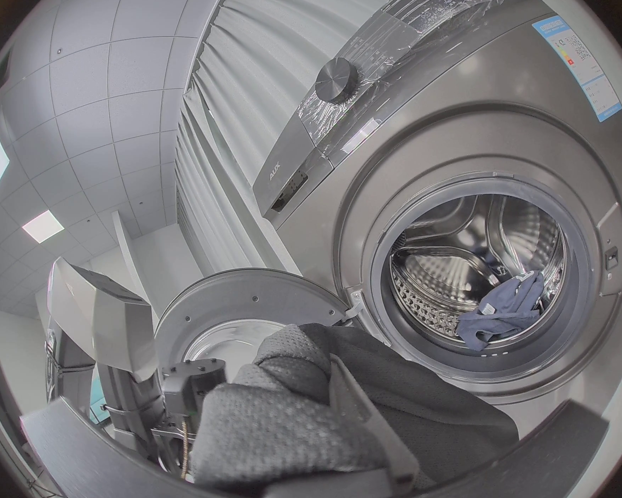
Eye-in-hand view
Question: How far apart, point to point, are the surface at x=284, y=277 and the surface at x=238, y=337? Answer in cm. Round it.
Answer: Roughly 13 cm.

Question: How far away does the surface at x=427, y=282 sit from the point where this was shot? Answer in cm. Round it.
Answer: Roughly 49 cm.

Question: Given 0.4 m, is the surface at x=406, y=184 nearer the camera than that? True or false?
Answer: True.

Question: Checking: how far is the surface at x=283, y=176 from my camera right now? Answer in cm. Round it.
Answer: Roughly 31 cm.

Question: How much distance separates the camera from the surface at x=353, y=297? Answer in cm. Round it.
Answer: Roughly 33 cm.

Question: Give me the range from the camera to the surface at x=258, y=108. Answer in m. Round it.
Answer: Roughly 0.99 m.

